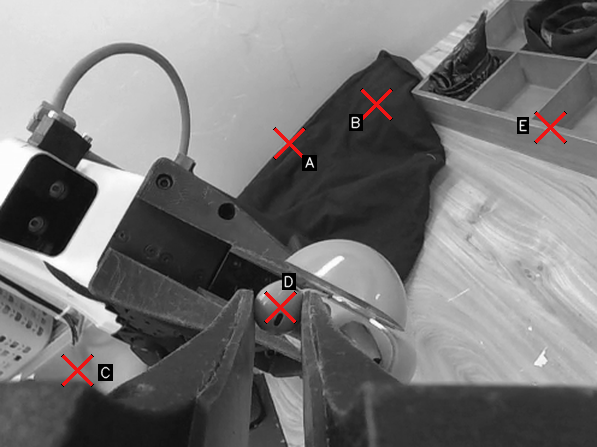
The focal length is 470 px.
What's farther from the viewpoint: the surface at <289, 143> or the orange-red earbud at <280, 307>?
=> the surface at <289, 143>
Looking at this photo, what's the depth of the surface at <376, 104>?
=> approximately 24.7 inches
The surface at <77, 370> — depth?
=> approximately 27.7 inches
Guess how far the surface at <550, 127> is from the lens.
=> approximately 17.1 inches
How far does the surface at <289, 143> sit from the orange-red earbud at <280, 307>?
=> approximately 24.8 inches
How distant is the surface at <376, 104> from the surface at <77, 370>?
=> approximately 23.2 inches
